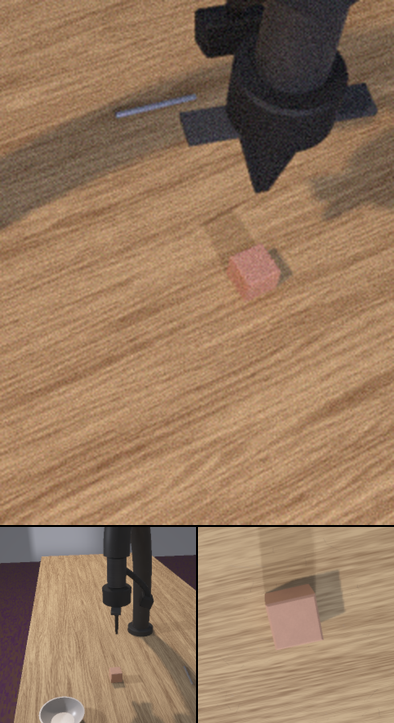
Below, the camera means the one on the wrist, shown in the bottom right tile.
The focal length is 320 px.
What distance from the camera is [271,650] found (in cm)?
23.0

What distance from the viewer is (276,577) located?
0.213 m

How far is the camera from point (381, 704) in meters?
0.254

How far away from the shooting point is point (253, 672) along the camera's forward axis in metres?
0.235

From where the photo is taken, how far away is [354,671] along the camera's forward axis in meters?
0.243

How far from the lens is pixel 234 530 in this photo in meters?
0.200

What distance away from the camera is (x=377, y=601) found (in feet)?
0.742

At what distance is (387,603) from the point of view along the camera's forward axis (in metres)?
0.228

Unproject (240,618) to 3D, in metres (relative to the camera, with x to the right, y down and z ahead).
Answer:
(-0.039, -0.004, 0.220)

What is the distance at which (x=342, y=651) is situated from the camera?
0.775 feet
